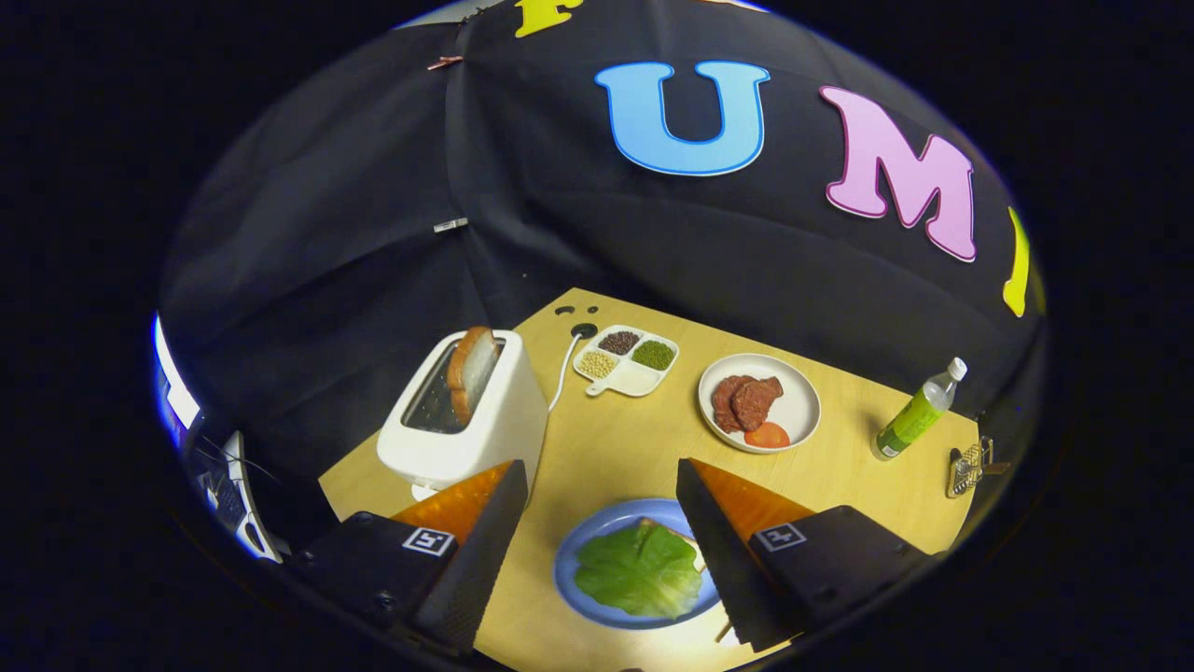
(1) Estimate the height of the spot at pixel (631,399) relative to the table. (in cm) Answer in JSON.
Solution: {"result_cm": 0.0}
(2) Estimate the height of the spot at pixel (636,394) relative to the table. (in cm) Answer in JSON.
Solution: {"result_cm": 1.7}
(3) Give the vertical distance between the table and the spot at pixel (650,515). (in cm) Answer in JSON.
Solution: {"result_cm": 1.8}
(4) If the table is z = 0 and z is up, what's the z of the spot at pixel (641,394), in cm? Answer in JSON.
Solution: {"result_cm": 1.7}
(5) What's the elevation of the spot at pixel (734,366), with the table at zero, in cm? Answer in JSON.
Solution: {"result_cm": 2.1}
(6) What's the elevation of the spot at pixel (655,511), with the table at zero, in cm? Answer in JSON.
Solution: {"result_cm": 2.3}
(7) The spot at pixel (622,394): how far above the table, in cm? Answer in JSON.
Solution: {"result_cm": 0.0}
